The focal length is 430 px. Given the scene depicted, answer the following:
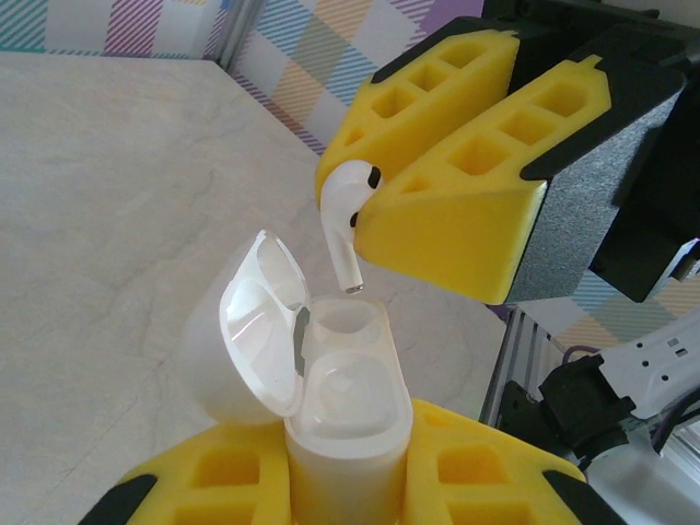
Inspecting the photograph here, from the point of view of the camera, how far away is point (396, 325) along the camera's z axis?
1.806 ft

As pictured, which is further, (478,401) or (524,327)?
(524,327)

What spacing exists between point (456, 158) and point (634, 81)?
0.04m

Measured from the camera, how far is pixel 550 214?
0.09 m

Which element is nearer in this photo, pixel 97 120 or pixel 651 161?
pixel 651 161

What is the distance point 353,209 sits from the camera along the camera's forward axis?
0.318ft

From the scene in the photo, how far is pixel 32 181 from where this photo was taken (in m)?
0.40

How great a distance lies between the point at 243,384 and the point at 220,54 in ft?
2.99

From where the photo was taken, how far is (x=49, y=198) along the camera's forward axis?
0.40 meters

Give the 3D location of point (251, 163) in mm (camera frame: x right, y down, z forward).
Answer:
(-135, -146, 626)

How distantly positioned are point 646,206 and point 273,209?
500mm

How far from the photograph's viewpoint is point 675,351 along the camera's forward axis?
0.38 m

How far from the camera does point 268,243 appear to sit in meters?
0.09

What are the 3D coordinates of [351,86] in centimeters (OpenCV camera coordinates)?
(1.4, -31.9, 77.2)

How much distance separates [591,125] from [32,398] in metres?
0.35

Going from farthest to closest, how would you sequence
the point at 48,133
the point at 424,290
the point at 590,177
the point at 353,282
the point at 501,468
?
the point at 424,290 > the point at 48,133 > the point at 353,282 > the point at 590,177 > the point at 501,468

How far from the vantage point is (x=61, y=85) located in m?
0.52

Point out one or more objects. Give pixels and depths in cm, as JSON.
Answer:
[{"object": "white charging case", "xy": [348, 377], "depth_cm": 7.7}]
